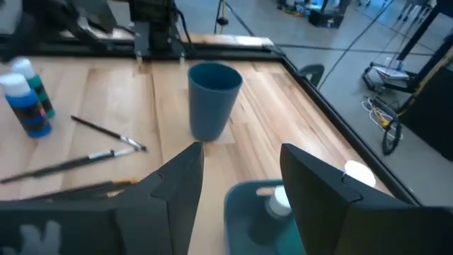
<question>fingertips—the teal bottle @ column 21, row 66 distance?
A. 38.8 cm
B. 75.7 cm</question>
<answer>A</answer>
